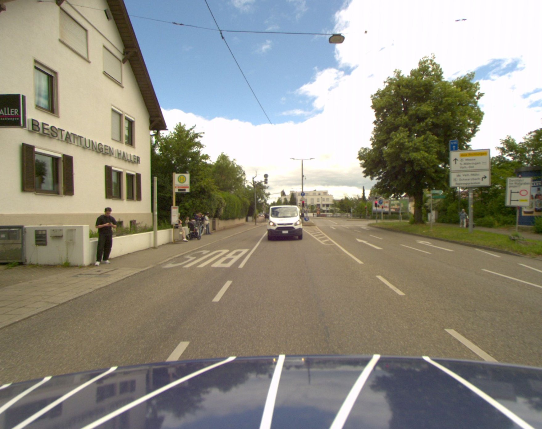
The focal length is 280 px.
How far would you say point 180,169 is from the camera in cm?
1997

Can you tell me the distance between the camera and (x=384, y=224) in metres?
31.4

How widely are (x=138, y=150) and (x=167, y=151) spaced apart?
3199 mm

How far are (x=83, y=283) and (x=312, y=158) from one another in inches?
1330

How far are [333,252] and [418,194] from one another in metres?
17.7

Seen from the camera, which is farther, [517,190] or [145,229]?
[145,229]

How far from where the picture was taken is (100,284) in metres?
6.97

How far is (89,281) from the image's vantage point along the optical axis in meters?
7.27

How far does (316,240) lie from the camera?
1584 centimetres

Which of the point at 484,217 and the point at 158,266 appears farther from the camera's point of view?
the point at 484,217

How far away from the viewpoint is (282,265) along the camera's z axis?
28.7ft

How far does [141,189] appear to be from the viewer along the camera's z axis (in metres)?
17.4

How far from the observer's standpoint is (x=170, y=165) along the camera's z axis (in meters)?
19.6

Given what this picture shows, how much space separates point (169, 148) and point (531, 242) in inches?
824

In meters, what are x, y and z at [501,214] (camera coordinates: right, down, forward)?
(18.76, 0.00, 21.99)

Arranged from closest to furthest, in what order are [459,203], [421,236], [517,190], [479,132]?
[517,190] < [421,236] < [479,132] < [459,203]

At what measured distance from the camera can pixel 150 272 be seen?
8.37 meters

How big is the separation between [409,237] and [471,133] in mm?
11169

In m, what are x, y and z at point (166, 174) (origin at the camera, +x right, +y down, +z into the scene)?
(-7.28, -2.79, 20.07)

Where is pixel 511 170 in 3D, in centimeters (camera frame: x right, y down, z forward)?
(2037, -373, 2278)

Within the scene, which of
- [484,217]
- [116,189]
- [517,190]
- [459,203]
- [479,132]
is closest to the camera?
[517,190]

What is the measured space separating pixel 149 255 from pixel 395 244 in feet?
39.1
